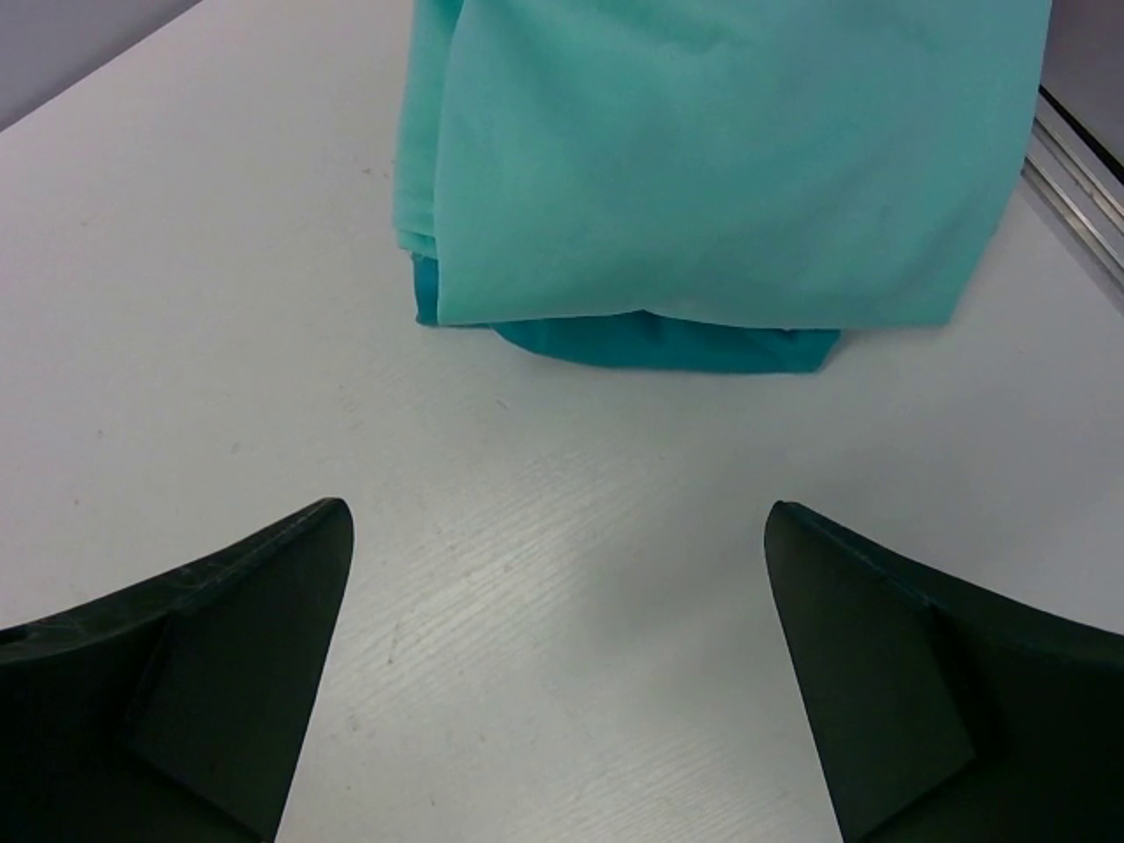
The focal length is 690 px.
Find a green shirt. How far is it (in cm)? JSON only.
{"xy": [703, 158], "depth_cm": 24.3}
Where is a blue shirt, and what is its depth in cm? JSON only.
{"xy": [668, 343], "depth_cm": 31.8}
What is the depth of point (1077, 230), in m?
0.33
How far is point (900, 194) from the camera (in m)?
0.26
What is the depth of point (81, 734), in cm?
6.8
